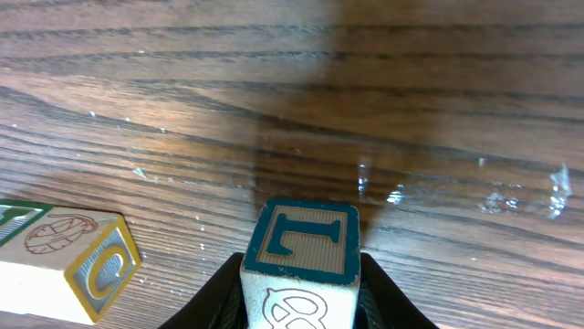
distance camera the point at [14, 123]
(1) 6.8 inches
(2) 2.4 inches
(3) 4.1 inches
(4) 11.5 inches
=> 3
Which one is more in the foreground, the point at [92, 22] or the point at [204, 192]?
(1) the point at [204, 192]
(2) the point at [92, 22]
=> 2
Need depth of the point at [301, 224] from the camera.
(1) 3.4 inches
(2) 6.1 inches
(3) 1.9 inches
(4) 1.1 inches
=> 1
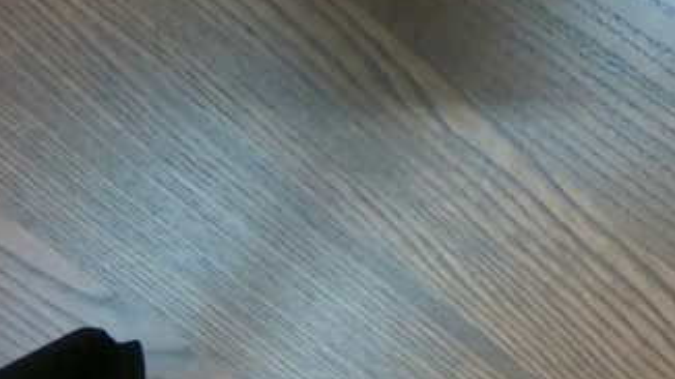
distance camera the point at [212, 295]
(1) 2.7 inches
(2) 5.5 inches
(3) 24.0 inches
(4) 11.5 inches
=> 4
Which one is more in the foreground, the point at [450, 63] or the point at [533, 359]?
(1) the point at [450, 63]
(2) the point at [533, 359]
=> 1
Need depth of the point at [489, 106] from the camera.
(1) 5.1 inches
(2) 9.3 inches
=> 2
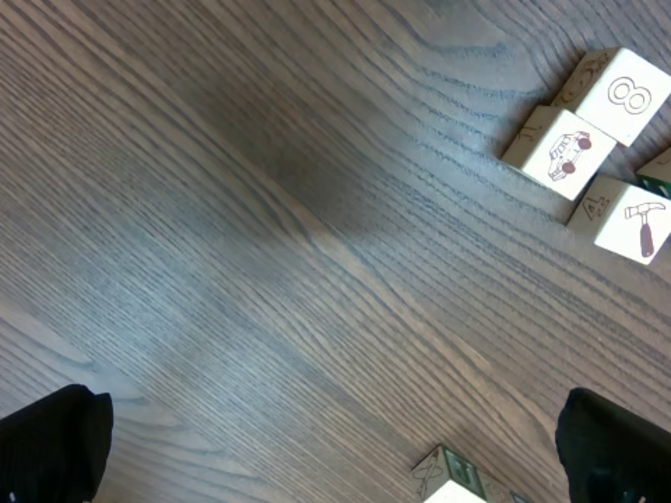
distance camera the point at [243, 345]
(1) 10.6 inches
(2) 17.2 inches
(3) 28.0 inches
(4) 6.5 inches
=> 1
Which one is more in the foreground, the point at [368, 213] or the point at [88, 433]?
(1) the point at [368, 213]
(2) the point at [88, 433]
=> 2
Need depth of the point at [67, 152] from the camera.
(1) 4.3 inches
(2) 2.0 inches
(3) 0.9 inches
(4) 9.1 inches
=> 4
